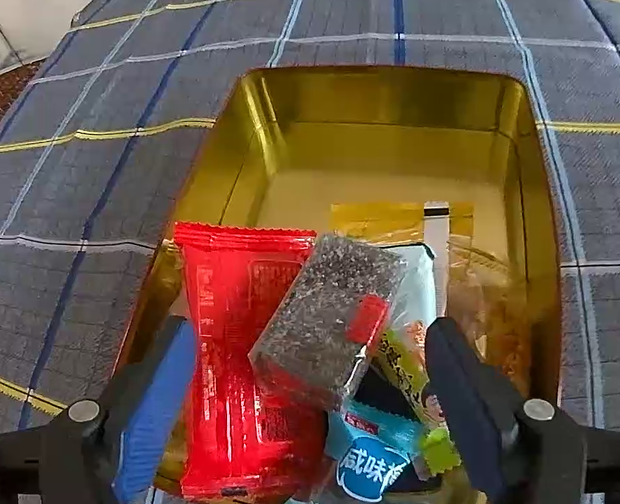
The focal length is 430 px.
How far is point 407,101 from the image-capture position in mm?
250

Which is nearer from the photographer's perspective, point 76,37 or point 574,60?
point 574,60

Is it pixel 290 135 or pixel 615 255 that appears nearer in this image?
pixel 615 255

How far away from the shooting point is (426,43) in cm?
31.8

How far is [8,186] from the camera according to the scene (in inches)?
12.78

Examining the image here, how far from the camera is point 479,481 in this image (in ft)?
0.24

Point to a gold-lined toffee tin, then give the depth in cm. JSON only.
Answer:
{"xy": [382, 106], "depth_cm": 25.9}

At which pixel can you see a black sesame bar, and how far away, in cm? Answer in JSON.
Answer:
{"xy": [328, 314], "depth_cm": 14.6}

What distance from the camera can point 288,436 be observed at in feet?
0.51

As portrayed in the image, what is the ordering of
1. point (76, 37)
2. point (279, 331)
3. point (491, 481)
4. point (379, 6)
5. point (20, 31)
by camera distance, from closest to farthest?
point (491, 481), point (279, 331), point (379, 6), point (76, 37), point (20, 31)

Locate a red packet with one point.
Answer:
(240, 354)

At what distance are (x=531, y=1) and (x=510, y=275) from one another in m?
0.31

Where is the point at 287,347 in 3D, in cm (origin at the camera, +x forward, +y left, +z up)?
(13.9, 0.7, -3.1)

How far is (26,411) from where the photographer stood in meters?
0.21

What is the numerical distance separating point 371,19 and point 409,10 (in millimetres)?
40

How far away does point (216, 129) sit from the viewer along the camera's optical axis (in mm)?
232

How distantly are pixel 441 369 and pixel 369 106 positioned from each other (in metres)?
0.20

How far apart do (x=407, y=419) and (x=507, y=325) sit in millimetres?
60

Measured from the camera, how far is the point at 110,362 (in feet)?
0.72

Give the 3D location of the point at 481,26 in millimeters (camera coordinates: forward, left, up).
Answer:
(321, -152, 195)
